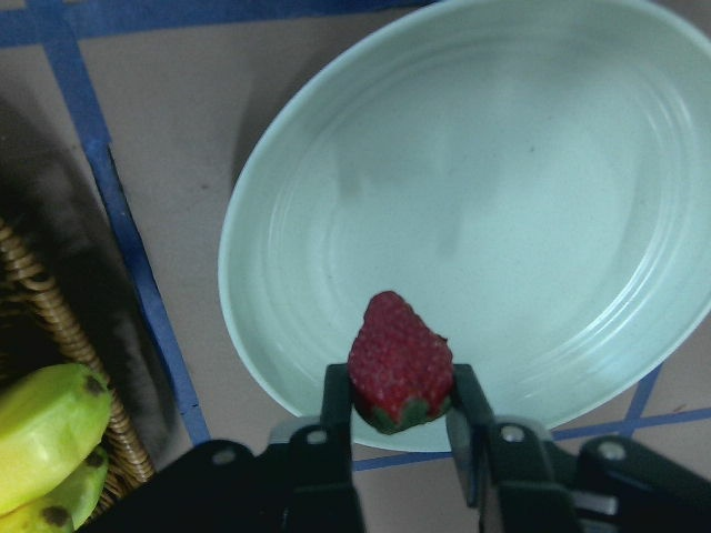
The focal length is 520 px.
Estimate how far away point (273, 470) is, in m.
0.10
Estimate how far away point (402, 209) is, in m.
0.19
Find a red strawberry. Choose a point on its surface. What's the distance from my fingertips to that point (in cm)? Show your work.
Where the fingertips would meet: at (401, 391), depth ~ 15.9 cm
Red strawberry: at (401, 369), depth ~ 13.1 cm
Forward = object depth - fingertip depth = 13.1 - 15.9 = -2.8 cm
Right of the fingertips ~ -0.2 cm
Down from the fingertips ~ -1.2 cm
Straight-line distance = sqrt(forward**2 + right**2 + down**2) = sqrt((-2.8)**2 + (-0.2)**2 + (-1.2)**2) = 3.1 cm
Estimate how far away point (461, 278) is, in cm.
21.1
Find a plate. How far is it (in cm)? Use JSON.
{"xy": [497, 161], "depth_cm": 18.3}
